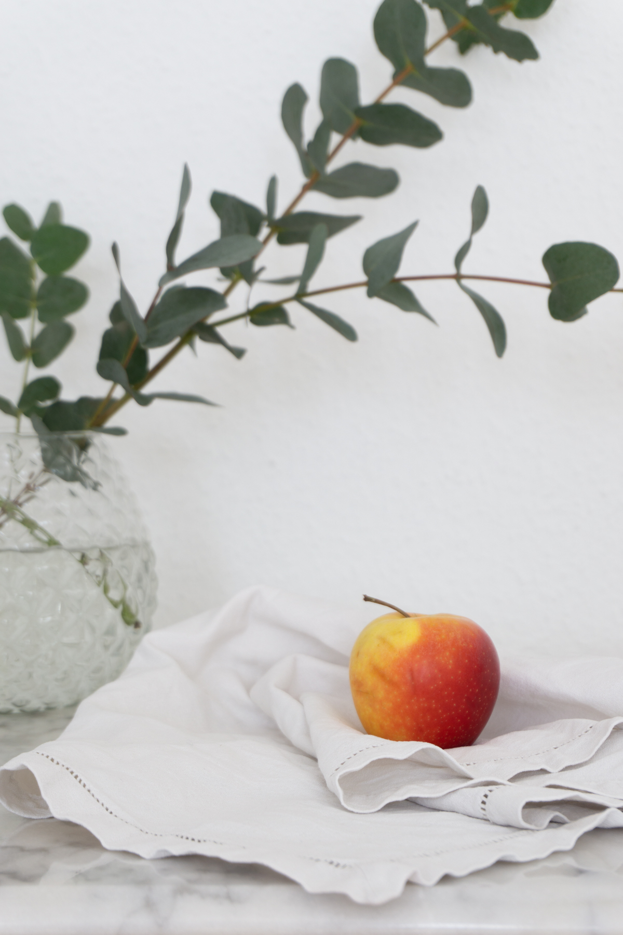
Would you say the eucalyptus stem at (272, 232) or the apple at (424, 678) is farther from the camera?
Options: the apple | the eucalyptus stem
the eucalyptus stem

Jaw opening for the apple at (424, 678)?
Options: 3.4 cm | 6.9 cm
6.9 cm

